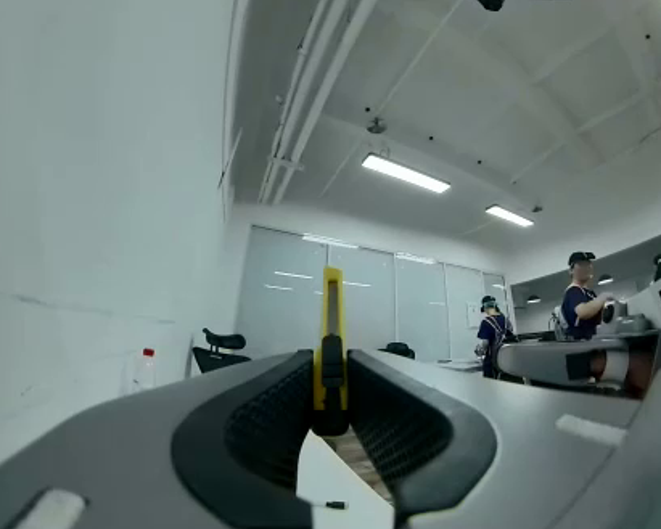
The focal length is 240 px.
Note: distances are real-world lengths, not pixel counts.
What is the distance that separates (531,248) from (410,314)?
339.7 centimetres

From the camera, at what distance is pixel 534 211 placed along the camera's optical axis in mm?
3082

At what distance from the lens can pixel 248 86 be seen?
1.582 meters

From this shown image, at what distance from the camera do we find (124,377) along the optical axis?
52.6 cm

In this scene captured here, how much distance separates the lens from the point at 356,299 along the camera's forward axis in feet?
10.286

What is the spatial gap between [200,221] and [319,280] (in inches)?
75.14

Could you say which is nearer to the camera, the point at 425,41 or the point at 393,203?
the point at 425,41

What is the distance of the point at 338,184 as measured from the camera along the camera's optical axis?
346.3cm

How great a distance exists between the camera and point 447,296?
3.829 metres

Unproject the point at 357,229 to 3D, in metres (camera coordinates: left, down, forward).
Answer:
(-0.395, -0.507, 3.448)

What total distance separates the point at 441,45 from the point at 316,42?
1.536m

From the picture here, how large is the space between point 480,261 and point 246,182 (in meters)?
4.469

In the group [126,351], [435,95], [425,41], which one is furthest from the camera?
[435,95]

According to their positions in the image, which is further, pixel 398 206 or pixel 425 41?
pixel 398 206

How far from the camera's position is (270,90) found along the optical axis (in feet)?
6.793

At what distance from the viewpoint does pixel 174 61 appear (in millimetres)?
416

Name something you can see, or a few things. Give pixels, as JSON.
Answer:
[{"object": "knife", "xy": [330, 338]}]

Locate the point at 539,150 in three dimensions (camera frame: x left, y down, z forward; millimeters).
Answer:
(-3234, -1662, 2813)
